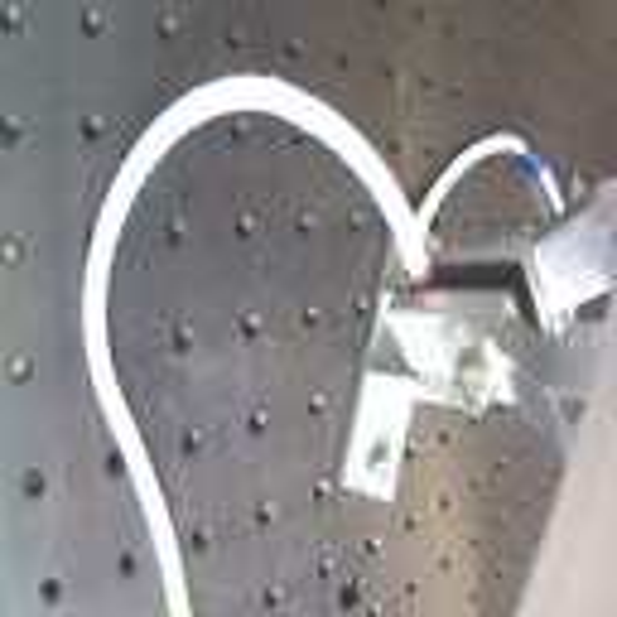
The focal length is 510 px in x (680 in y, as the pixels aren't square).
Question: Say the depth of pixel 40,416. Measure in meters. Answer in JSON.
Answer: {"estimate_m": 0.123}

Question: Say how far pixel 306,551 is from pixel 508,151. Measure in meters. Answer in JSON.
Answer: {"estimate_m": 0.183}

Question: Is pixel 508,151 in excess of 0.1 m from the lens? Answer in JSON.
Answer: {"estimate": true}

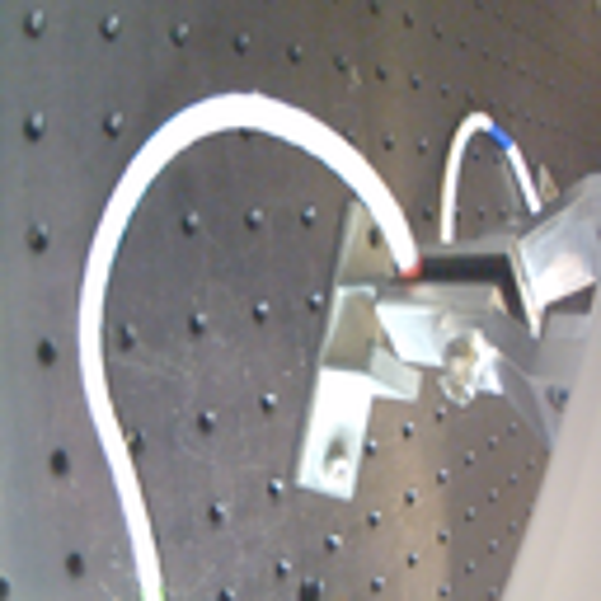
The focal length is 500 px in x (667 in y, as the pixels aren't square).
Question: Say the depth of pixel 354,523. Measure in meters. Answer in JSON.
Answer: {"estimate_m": 0.193}

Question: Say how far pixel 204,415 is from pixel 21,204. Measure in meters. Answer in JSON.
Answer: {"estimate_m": 0.073}

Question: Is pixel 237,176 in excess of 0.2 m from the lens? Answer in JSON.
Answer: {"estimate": false}

